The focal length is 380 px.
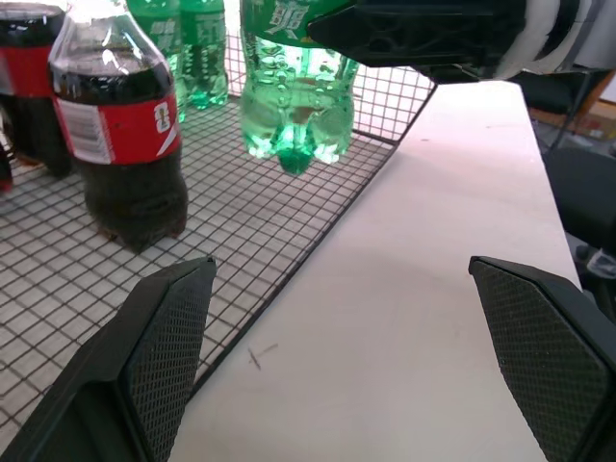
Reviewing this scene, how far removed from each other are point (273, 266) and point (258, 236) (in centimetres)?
3.3

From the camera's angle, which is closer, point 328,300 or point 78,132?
point 78,132

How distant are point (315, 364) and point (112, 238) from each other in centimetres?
15.9

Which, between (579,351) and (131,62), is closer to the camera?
(579,351)

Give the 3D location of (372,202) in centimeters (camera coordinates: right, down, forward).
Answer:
(5.4, -2.5, 32.2)

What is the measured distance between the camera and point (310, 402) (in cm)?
18.3

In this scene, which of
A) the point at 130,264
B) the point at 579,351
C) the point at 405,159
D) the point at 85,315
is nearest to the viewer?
the point at 579,351

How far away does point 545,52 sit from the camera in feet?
0.604

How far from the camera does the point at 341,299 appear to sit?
236 mm

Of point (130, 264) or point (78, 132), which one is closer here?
point (78, 132)

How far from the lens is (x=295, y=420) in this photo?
17.6cm

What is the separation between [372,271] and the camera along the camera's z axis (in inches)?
10.12

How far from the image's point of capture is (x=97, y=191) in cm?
21.6

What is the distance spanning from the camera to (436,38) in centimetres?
14.4

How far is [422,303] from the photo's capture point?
0.239 metres

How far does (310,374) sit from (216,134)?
0.921ft

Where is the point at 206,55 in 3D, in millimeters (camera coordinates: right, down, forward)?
(-103, -181, 385)

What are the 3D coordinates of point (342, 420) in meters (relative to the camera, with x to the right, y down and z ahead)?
(0.016, 0.089, 0.178)

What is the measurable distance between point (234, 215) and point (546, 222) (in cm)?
26.4

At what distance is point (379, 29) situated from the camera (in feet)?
0.462

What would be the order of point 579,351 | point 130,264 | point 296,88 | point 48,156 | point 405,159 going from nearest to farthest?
point 579,351, point 296,88, point 130,264, point 48,156, point 405,159

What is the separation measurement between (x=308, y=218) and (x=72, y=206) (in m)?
0.175

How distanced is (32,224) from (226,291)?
150 millimetres
